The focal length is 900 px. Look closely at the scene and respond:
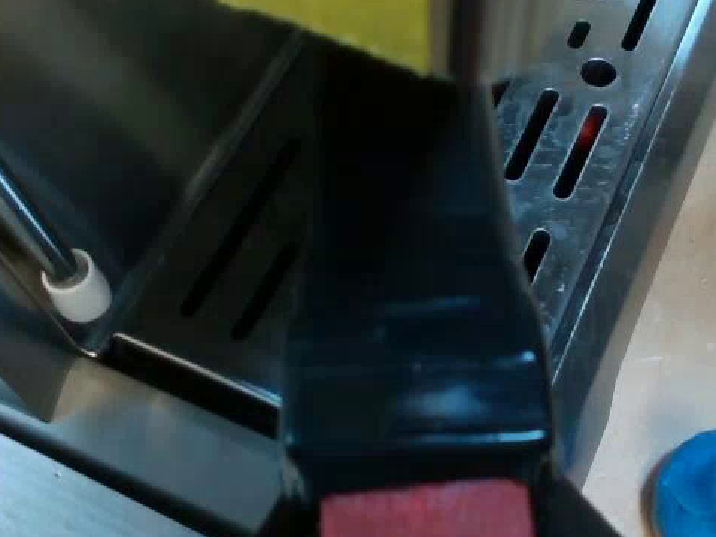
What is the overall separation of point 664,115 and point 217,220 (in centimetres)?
13.9

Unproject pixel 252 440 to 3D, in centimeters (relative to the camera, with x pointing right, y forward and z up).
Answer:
(-2.7, 23.0, -4.4)

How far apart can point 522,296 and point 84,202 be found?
0.514ft

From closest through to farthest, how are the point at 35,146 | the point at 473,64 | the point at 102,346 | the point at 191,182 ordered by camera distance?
the point at 473,64 < the point at 35,146 < the point at 102,346 < the point at 191,182

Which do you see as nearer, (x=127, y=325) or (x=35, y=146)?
(x=35, y=146)

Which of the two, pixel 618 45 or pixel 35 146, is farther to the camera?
pixel 618 45

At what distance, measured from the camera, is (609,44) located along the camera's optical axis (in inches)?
11.44

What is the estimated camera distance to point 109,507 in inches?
8.92

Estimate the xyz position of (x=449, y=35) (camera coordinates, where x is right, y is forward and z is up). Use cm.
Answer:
(0.6, 6.0, 1.5)

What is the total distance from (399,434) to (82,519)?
6.72 inches

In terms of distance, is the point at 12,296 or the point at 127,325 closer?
the point at 12,296

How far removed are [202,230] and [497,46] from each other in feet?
0.674

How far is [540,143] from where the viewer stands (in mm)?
273

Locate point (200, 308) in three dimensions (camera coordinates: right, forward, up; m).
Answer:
(-0.043, 0.247, -0.011)

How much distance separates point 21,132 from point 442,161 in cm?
12.0

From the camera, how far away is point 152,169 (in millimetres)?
244

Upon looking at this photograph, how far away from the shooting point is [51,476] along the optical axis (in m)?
0.231

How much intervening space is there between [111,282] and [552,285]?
11.9 centimetres

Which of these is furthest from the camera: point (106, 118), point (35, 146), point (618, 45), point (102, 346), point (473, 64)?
point (618, 45)

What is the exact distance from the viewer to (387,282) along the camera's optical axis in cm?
8.8

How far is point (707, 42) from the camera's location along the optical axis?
292mm

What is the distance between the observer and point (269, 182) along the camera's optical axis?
26.9 centimetres

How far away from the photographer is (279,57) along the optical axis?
290 mm
